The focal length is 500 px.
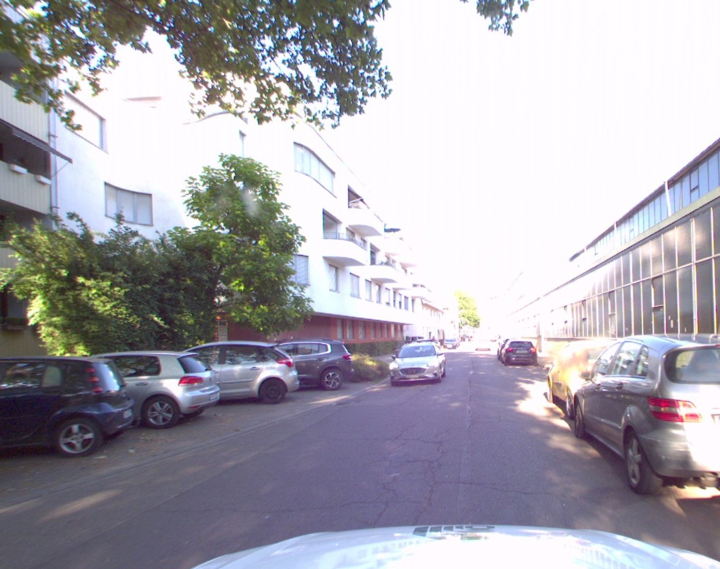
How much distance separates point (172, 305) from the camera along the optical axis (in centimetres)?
1884

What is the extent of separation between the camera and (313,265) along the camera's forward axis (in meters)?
28.2

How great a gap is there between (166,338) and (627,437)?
17.3m

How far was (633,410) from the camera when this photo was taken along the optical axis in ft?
14.9

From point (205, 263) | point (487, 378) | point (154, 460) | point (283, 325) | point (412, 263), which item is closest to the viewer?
point (154, 460)

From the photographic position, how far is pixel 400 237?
45.9m

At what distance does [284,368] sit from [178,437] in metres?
4.28

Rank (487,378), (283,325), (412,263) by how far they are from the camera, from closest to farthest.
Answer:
(487,378), (283,325), (412,263)

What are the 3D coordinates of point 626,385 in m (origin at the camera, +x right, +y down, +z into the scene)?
(2.83, 1.05, 4.85)

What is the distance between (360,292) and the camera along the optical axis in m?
37.1

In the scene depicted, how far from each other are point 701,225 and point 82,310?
16.7 metres

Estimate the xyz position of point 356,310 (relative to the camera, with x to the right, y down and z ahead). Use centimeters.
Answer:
(-1, 189, 3575)

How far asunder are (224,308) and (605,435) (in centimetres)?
1899

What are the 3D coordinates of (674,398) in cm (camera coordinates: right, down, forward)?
(274, 97, 390)

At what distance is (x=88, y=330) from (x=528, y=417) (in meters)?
12.8

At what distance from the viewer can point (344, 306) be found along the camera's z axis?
3302 centimetres

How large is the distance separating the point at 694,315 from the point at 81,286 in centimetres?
1655

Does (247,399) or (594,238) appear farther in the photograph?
(594,238)

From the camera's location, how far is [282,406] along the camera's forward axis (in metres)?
13.5

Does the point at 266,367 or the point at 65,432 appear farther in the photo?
the point at 266,367

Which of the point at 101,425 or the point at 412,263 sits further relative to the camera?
the point at 412,263

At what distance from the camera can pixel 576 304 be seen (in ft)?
84.0

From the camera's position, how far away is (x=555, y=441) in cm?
682
